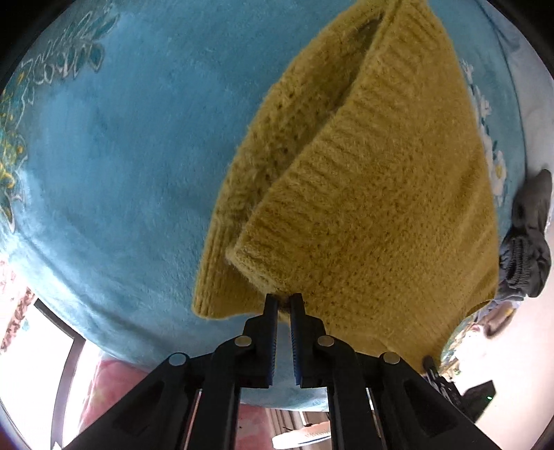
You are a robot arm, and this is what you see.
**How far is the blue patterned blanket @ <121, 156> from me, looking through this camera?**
Its depth is about 4.3 inches.

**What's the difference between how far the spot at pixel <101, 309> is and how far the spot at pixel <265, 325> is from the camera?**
2.8 inches behind.

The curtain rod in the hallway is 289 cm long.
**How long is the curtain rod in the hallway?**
The curtain rod in the hallway is 289 cm long.

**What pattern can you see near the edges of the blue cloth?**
A floral and leafy print

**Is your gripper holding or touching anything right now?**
The tips of my black gripper appear to be touching the edge of the mustard-yellow fabric.

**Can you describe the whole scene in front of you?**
A folded piece of mustard-yellow fabric lies across a blue cloth, with my black gripper reaching in from the bottom. Around the edges there are pink fabric at the lower left, dark items on the right and part of a person's bare skin at the lower right.

